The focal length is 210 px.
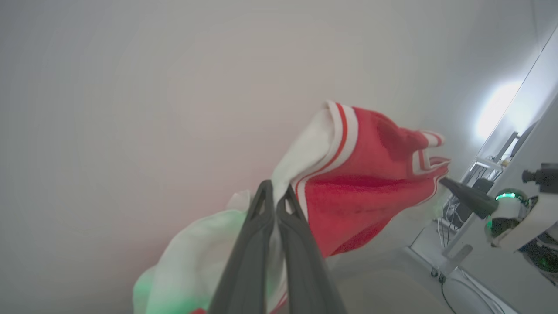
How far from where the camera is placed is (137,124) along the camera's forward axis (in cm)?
21.5

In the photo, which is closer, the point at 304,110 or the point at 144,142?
the point at 144,142

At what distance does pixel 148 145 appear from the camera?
22.8 cm

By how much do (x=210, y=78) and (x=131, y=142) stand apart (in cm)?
10.6

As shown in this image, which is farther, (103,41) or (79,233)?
(79,233)

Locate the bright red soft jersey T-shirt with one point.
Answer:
[366, 183]

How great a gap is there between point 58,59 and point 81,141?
2.88 inches

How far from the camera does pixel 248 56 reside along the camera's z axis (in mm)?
234

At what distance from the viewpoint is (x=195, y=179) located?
0.269 meters

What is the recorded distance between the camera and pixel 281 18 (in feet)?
0.759

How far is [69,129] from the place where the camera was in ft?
0.626

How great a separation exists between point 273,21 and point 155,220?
0.274 metres

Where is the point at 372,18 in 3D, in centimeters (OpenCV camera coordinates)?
(12.4, -17.3, 27.4)

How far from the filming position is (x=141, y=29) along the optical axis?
185mm

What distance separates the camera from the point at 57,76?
0.173m

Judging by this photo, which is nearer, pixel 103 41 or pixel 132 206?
pixel 103 41

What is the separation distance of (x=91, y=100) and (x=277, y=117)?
0.191 m

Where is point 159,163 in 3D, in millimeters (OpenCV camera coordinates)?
(-134, 14, 242)
